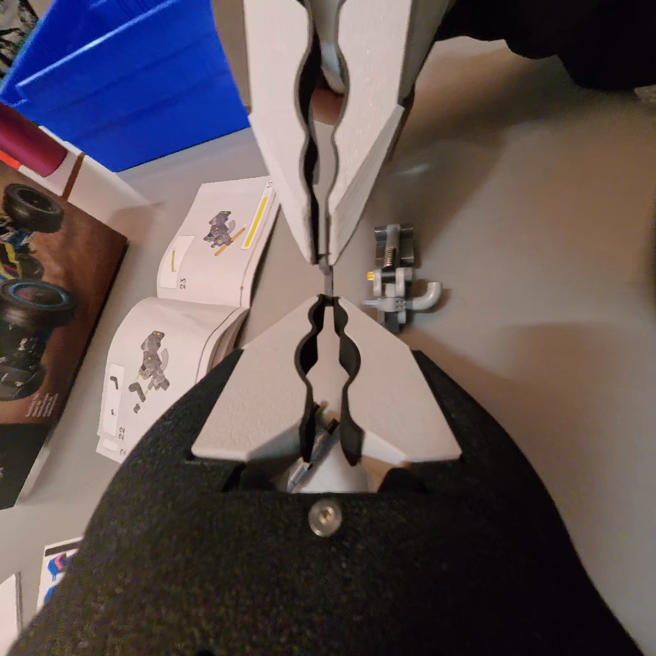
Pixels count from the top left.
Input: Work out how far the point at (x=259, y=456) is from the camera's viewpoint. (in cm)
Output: Around 6 centimeters.
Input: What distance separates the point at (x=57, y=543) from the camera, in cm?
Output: Around 20 centimeters.
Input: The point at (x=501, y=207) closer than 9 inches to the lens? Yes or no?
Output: Yes.
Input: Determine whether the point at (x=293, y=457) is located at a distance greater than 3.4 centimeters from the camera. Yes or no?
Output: Yes.
